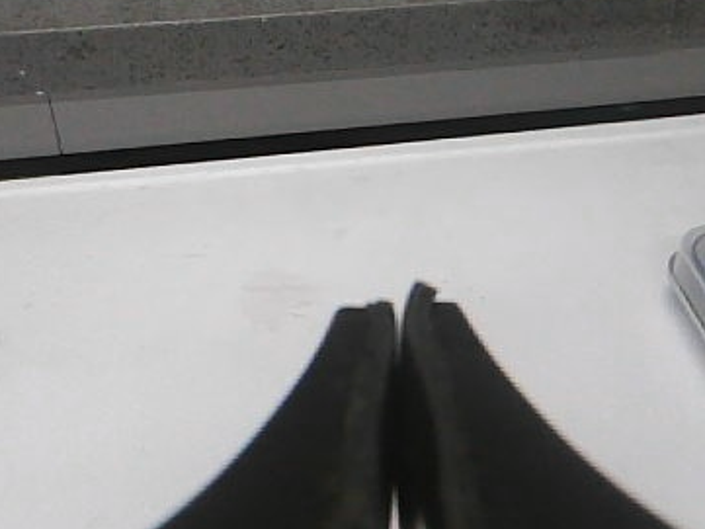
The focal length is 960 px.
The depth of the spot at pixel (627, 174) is 56.6 centimetres.
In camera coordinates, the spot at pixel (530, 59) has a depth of 57.1 centimetres.
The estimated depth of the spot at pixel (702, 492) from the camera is 39.5 centimetres.
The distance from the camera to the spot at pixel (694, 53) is 59.8 centimetres.
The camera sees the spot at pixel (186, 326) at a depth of 48.0 centimetres.
